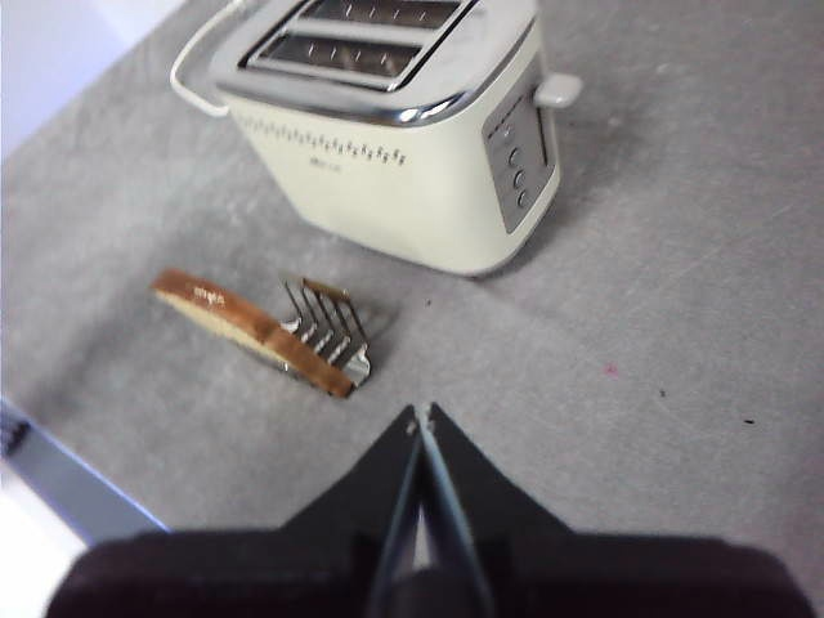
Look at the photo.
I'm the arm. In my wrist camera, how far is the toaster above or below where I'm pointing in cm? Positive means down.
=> -5.2
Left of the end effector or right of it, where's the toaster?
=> left
